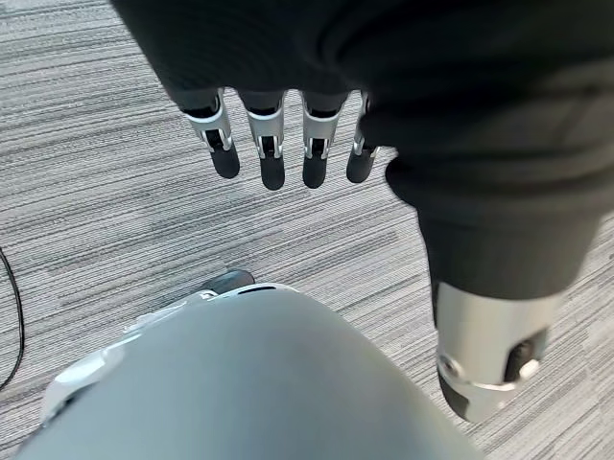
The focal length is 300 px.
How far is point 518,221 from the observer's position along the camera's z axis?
0.08 m

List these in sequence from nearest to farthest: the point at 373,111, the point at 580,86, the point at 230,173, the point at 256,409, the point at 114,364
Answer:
the point at 580,86 < the point at 373,111 < the point at 256,409 < the point at 114,364 < the point at 230,173

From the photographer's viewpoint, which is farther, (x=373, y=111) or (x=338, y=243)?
(x=338, y=243)

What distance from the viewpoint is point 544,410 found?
0.79 metres

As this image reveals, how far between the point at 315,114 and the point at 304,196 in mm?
456

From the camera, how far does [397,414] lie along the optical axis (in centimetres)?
11.9

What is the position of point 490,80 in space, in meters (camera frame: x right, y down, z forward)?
(0.037, -0.035, 0.063)

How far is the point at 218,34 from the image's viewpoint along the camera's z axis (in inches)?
2.65

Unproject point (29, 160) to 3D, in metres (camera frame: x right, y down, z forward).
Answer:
(-0.447, -0.136, 0.471)

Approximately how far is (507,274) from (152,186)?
1.824ft

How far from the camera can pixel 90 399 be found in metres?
0.13

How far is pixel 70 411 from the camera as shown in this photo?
13.0 cm

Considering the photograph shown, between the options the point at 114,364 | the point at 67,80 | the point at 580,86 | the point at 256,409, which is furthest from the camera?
the point at 67,80

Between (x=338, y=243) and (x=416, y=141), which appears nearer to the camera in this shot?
(x=416, y=141)

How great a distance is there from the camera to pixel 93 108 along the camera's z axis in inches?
19.47

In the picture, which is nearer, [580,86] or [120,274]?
[580,86]

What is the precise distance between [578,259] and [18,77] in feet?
2.34

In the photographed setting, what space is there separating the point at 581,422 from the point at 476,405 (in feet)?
3.52

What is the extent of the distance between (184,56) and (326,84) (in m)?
0.04

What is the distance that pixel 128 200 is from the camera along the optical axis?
1.669 feet

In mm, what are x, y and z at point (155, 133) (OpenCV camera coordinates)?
(-272, -196, 521)

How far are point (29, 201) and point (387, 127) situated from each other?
0.61 meters

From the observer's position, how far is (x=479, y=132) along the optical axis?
0.07m
